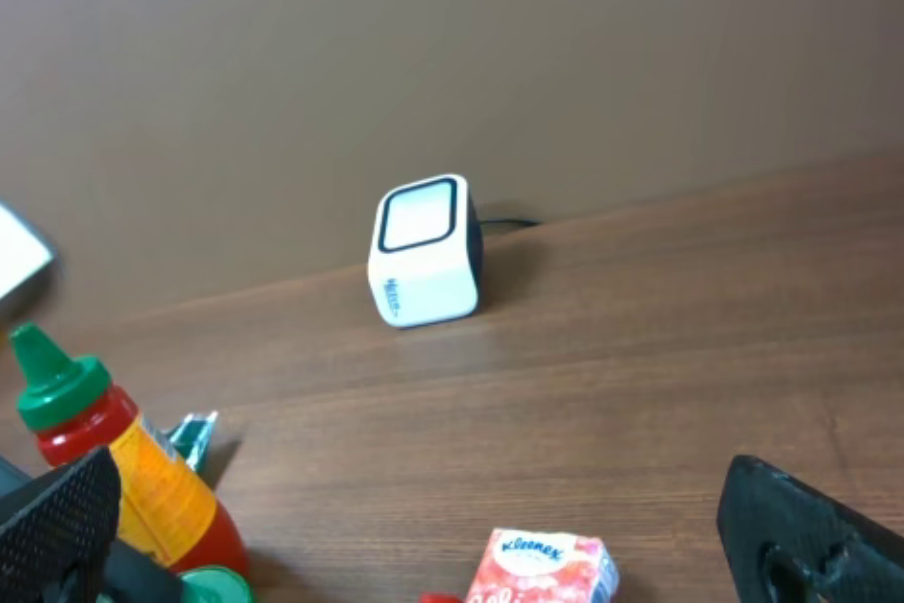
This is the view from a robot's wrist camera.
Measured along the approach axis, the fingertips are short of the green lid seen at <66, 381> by 16.2 centimetres.
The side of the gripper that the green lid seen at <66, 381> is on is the left.
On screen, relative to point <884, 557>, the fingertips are higher.
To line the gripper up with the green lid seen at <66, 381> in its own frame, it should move 16.4 centimetres to the left and 10.0 centimetres down.
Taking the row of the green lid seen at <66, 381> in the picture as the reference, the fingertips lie below it.
